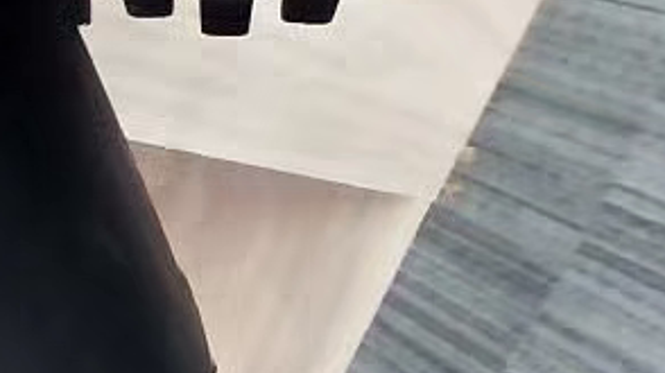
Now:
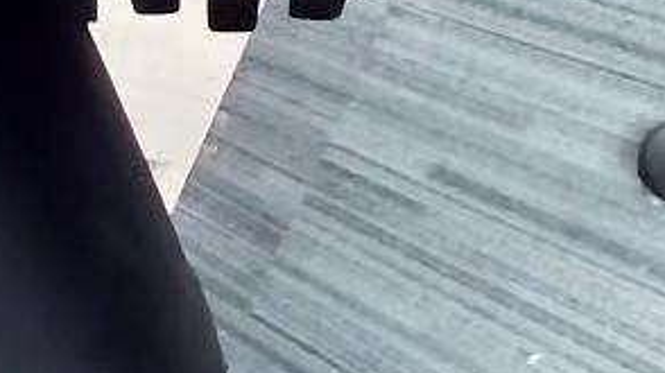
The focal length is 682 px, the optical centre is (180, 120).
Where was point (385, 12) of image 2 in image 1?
out of view
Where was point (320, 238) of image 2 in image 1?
[602, 294]
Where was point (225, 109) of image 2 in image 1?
[473, 144]
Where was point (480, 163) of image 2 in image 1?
out of view
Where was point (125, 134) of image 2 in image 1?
on the gripper
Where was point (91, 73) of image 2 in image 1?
on the gripper
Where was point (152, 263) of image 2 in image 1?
on the gripper
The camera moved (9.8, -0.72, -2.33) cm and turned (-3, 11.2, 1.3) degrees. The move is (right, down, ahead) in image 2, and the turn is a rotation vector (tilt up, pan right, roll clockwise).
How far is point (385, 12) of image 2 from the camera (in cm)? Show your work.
Same point in image 1: out of view, so can't triangulate
Depth ≈ 62.9 cm
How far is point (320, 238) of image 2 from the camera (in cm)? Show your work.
Same point in image 1: (602, 294)
Lens distortion: small
Without the rotation = (602, 294) rotated by (3, -11.2, -1.3) degrees = (435, 235)
Disparity in x = 435 - 320 = 115 px
Pixels from centre = 435 - 180 = 255 px
Depth = (focal length · move right - pixels from centre · move ahead) / disparity = (682 · 9.8 - 255 · (-2.33)) / 115 = (6683.6 - (-594.15)) / 115 = 7277.75 / 115 = 63.3 cm
